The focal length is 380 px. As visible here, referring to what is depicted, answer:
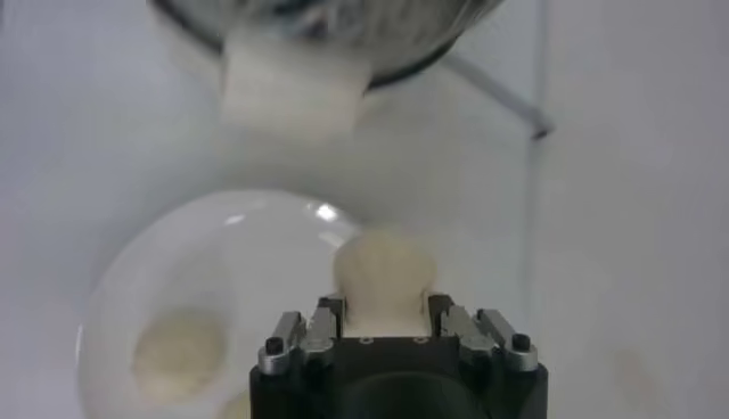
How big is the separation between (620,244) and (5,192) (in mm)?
710

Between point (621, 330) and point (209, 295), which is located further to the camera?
point (621, 330)

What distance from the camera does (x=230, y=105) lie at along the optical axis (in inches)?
8.40

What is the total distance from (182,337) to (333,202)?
0.204 meters

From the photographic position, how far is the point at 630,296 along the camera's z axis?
0.529m

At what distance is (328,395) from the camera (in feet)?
0.437

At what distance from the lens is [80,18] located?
358 millimetres

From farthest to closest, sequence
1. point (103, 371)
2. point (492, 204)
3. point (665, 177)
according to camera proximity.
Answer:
point (665, 177), point (492, 204), point (103, 371)

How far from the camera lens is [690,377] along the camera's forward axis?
0.556 m

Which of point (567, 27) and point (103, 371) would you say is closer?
point (103, 371)

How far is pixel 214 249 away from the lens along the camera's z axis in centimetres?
37.9

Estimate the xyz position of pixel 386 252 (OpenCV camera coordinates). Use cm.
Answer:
(1.1, 2.4, 23.9)

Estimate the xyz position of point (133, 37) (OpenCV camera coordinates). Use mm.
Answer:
(-231, -174, 368)

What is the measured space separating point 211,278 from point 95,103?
0.660 ft

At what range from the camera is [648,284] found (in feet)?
1.766

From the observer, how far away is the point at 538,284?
0.486m

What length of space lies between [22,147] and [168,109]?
5.06 inches

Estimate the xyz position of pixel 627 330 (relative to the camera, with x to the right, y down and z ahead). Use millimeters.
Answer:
(363, 164, 526)

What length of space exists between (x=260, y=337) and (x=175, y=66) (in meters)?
0.289

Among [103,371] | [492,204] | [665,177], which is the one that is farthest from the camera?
[665,177]

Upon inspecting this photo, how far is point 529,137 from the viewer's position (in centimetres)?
49.0

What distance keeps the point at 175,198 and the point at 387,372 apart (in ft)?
1.049

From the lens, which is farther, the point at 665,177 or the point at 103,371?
the point at 665,177
